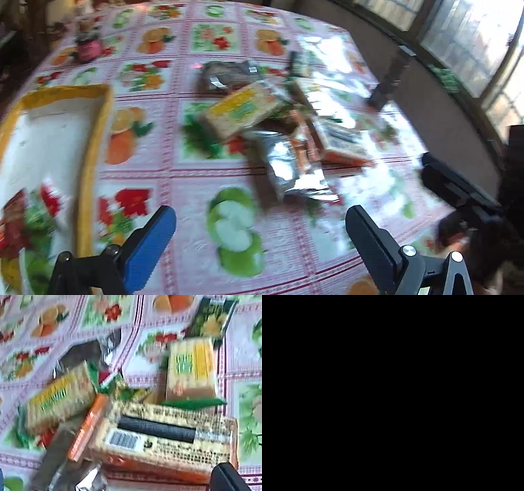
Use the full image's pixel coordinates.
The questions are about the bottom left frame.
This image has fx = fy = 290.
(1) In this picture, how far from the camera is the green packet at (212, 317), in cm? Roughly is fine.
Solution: 34 centimetres.
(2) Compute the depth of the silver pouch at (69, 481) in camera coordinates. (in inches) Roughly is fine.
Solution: 8 inches.
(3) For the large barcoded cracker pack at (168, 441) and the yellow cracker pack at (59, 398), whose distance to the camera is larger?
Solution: The yellow cracker pack.
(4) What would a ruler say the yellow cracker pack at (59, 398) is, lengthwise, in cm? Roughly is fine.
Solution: 9 centimetres.
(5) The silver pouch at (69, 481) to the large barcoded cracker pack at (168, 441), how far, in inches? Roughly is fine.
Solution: 3 inches.
